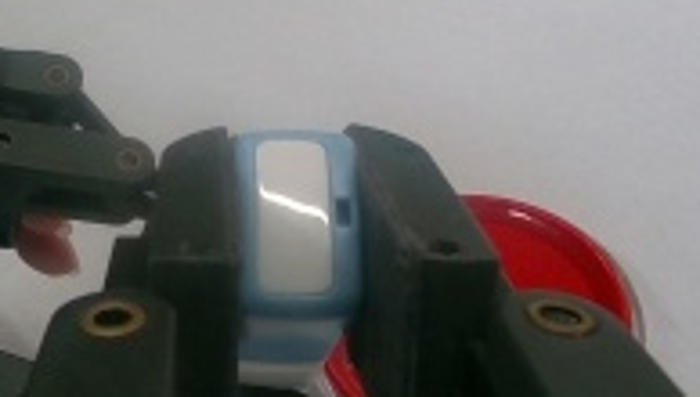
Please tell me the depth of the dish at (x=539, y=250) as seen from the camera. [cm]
21.4 centimetres.
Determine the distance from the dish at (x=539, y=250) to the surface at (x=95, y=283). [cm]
13.4 centimetres.
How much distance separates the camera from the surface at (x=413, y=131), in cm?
27.3 centimetres.
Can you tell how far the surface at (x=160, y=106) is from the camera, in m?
0.305 metres.
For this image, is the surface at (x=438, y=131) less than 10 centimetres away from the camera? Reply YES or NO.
NO.
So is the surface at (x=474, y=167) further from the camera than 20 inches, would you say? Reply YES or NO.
NO.
